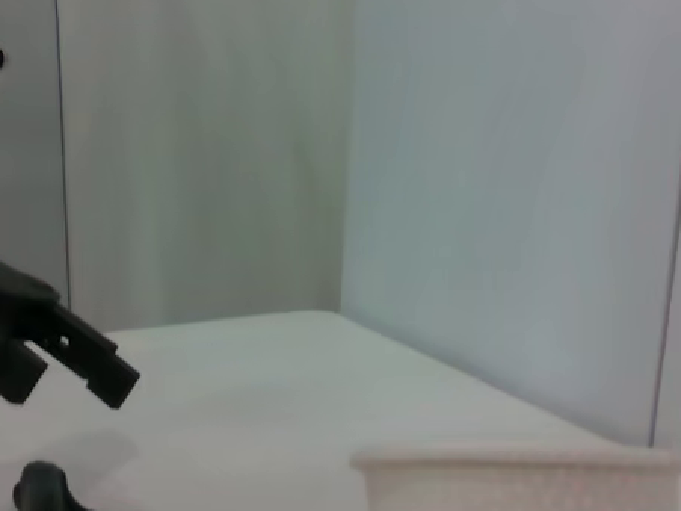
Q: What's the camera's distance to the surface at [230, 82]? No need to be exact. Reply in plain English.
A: The camera is 1341 millimetres from the surface at [230, 82].
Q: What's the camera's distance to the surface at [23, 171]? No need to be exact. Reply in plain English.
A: The camera is 1957 millimetres from the surface at [23, 171].
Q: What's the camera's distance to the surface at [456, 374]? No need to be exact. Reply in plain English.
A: The camera is 741 millimetres from the surface at [456, 374].
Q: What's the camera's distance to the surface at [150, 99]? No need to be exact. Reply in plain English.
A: The camera is 1606 millimetres from the surface at [150, 99].
